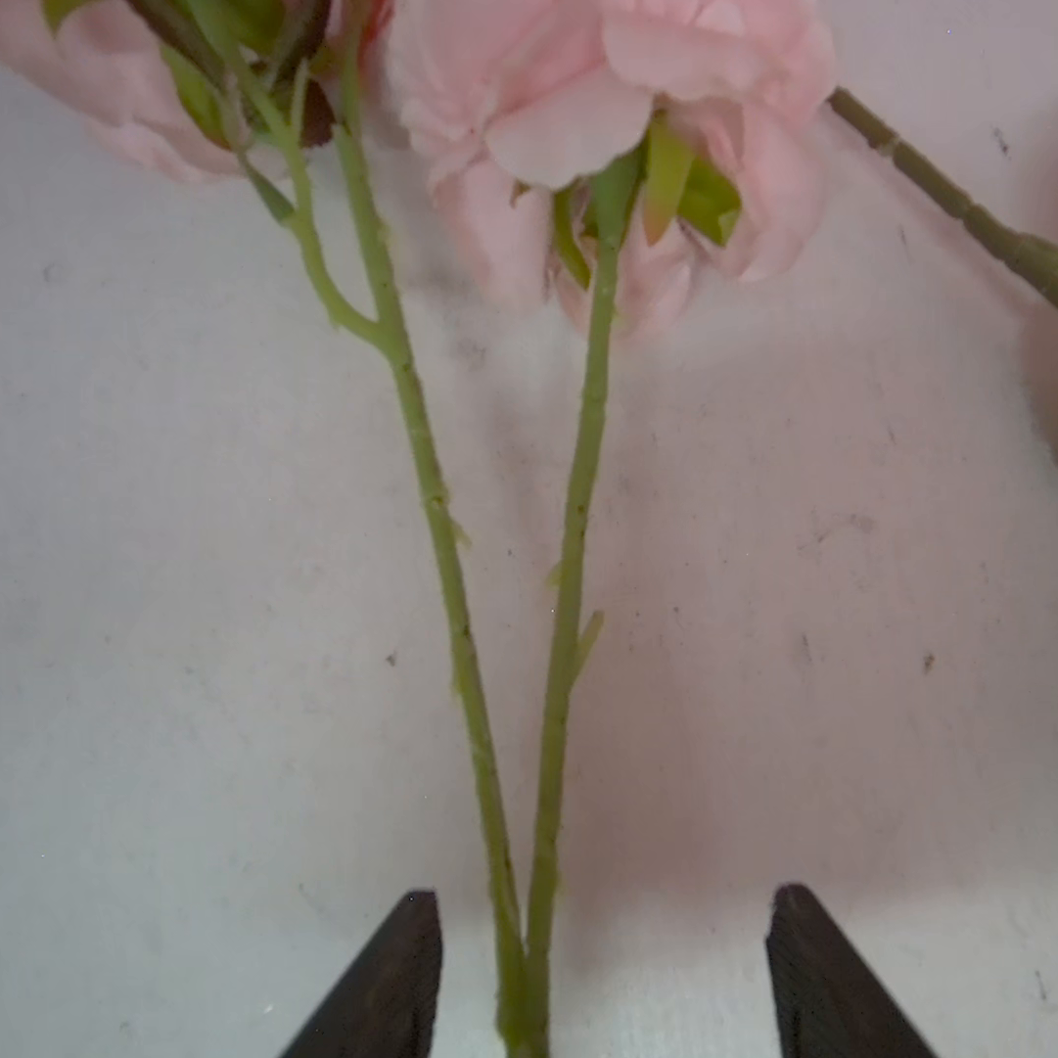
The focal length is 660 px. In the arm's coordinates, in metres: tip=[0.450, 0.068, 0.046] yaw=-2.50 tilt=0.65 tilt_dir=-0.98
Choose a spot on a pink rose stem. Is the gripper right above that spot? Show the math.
Pink rose stem: pixel (527, 931)
Where the gripper would land: (611, 864)
Offset right in the image ≈ -0.016 m
Offset up in the image ≈ -0.011 m
Image right, in the arm's axes = (cos(yaw), sin(yaw)) = (cos(-2.50), sin(-2.50)) = (-0.801, -0.598)
Image up, in the arm's axes = (-sin(yaw), cos(yaw)) = (0.598, -0.801)
Move = offset right × image right + offset up × image up = -0.016 × (-0.801, -0.598) + (-0.011) × (0.598, -0.801) = (0.006, 0.018) m
New position = tip + move = (0.450, 0.068) + (0.006, 0.018) = (0.456, 0.086) m
Length of the move = √(0.006² + 0.018²) = 0.019 m
Lined up (within 0.02 m)? 0.019 < 0.02, so yes
